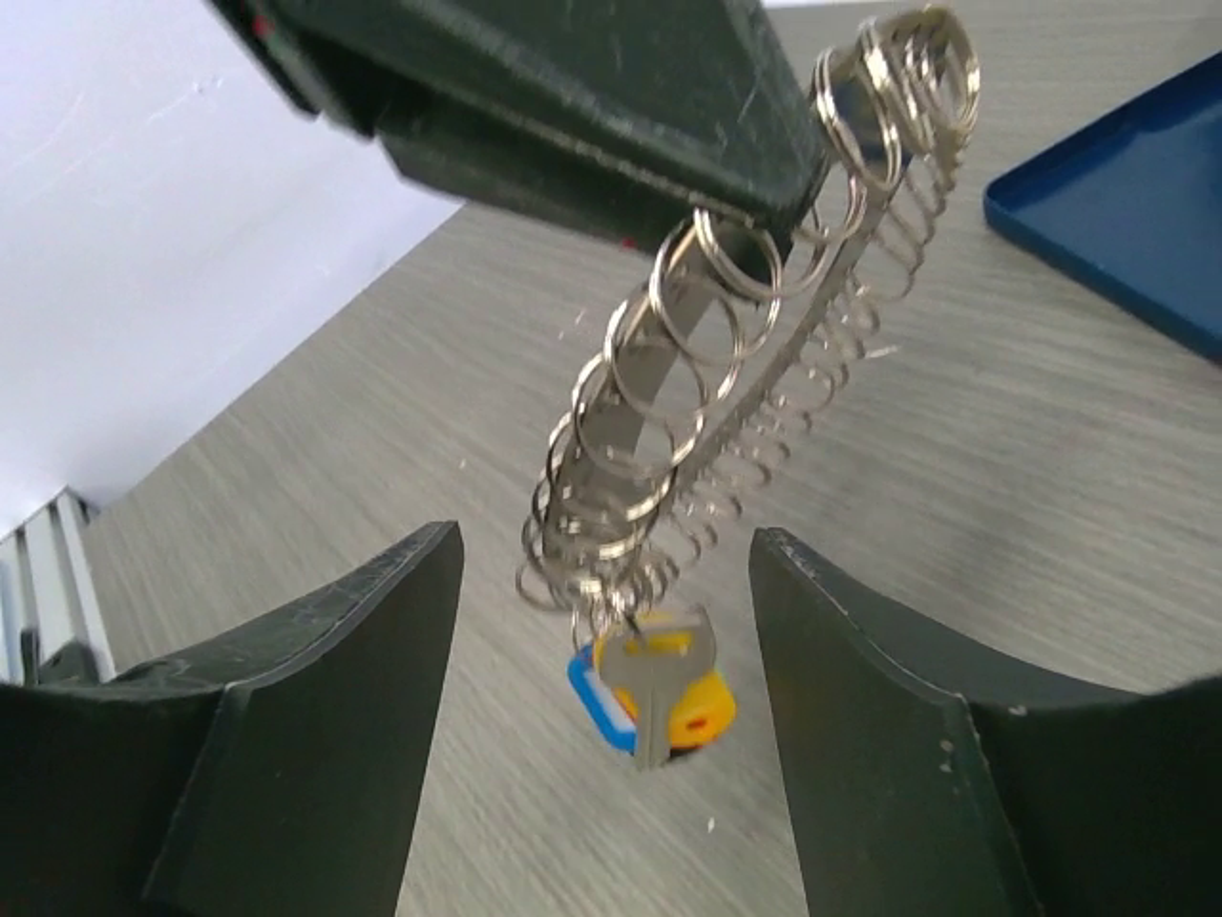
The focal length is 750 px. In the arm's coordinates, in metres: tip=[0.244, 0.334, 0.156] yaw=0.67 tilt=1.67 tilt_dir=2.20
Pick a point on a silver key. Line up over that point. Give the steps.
Silver key: pixel (638, 667)
Spot straight below the gripper: (656, 628)
Offset right in the image ~ -0.005 m
Offset up in the image ~ -0.008 m
Image right, in the arm's axes = (cos(yaw), sin(yaw)) = (cos(0.67), sin(0.67)) = (0.784, 0.621)
Image up, in the arm's axes = (-sin(yaw), cos(yaw)) = (-0.621, 0.784)
Move = offset right * image right + offset up * image up = -0.005 * (0.784, 0.621) + (-0.008) * (-0.621, 0.784) = (0.001, -0.009) m
Goal = tip + move = (0.244, 0.334) + (0.001, -0.009) = (0.245, 0.325) m
Distance to move = sqrt(0.001**2 + (-0.009)**2) = 0.009 m
Lined up to begin with (within 0.02 m)? 0.009 < 0.02, so yes
